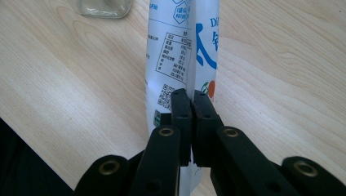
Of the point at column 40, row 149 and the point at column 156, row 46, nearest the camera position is the point at column 156, row 46.
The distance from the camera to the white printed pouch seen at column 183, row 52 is 10.6 centimetres.
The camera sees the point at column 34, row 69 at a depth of 21.2 centimetres.
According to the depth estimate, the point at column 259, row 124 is 20.9 centimetres from the camera.
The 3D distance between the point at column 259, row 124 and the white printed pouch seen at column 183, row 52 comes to 15.2 centimetres.
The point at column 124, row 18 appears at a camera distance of 22.4 centimetres.
